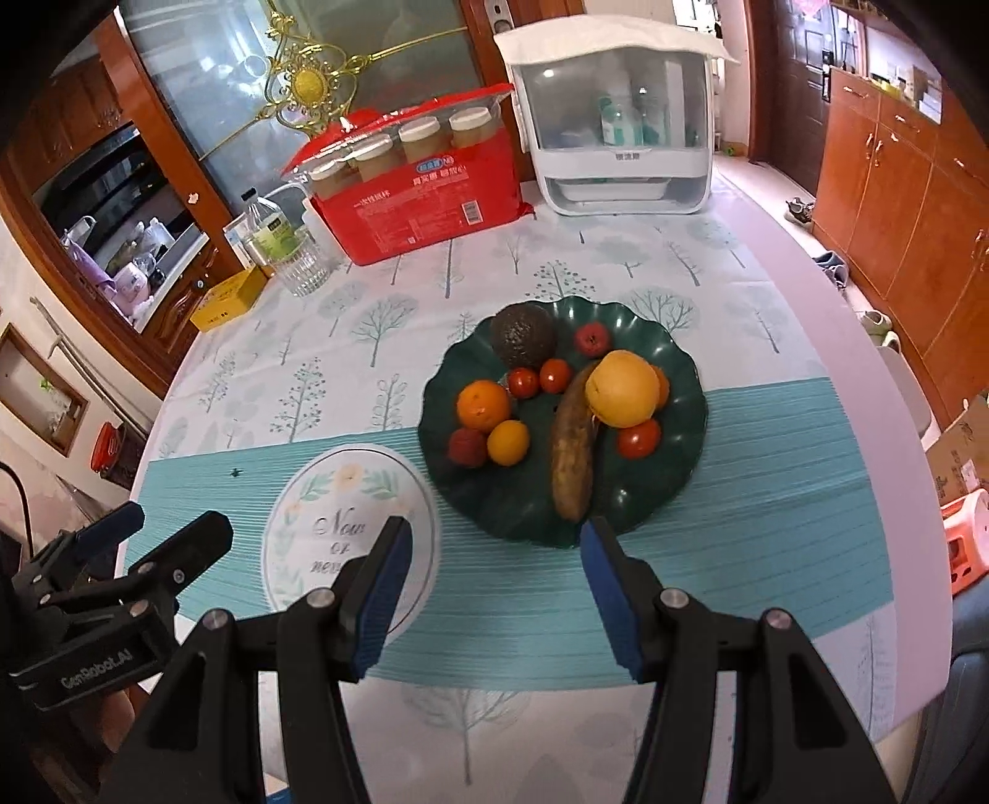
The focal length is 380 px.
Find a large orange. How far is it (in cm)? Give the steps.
Location: (482, 403)
Opposite edges: (460, 422), (504, 388)
Span in the image = sqrt((504 - 460)^2 + (422 - 388)^2) = 56 px
Physical span ≈ 4.5 cm
Depth = focal length * physical span / span in the image = 380 * 4.5 / 56 = 30.5 cm
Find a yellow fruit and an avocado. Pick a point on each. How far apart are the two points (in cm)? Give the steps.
Yellow fruit: at (623, 386), depth ≈ 24.0 cm
Avocado: at (523, 330), depth ≈ 31.3 cm
Gap in the image plane ≈ 8.2 cm
Depth gap = 31.3 - 24.0 = 7.3 cm
Straight-line distance = sqrt(gap in the image plane^2 + depth gap^2) = sqrt(8.2^2 + 7.3^2) = 11.0 cm
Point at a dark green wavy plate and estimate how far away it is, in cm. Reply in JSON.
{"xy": [510, 501], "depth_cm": 28.3}
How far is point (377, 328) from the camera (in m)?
0.450
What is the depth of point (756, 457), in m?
0.260
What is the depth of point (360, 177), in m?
0.412
